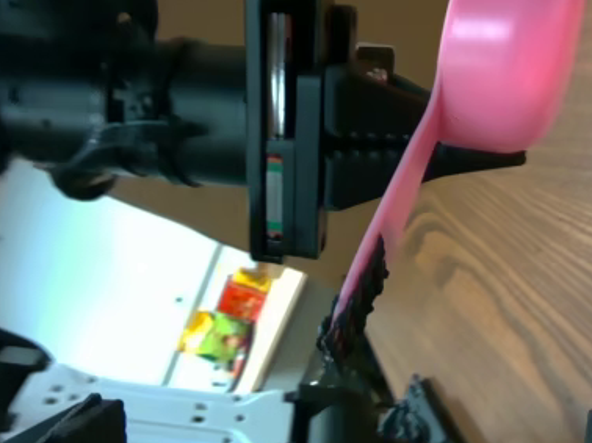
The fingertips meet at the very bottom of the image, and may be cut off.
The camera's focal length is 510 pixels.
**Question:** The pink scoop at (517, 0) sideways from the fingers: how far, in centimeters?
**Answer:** 4.8 cm right

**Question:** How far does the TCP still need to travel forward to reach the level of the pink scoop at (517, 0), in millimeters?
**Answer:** 93 mm

